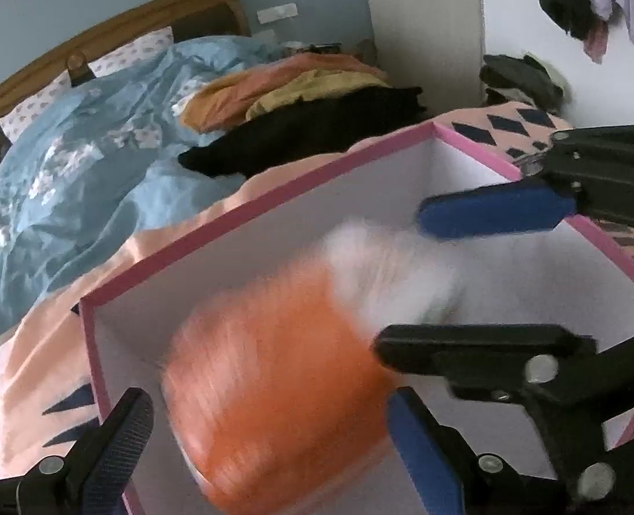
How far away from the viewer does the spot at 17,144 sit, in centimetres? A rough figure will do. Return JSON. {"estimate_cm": 108}
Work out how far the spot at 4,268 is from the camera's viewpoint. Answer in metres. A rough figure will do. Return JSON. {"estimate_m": 0.53}
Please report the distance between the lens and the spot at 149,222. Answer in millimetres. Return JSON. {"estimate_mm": 552}
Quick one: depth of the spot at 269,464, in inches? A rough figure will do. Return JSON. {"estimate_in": 4}
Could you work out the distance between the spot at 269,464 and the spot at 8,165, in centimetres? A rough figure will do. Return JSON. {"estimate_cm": 169}
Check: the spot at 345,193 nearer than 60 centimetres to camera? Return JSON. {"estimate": true}
